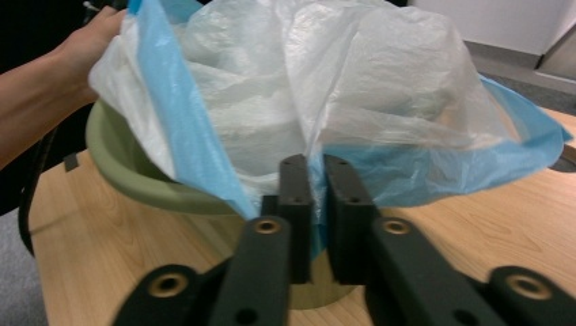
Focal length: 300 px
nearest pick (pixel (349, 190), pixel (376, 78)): pixel (349, 190)
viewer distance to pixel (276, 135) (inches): 4.7
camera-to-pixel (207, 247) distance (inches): 12.9
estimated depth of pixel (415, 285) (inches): 2.0
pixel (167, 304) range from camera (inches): 2.0
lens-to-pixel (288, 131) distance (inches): 4.6
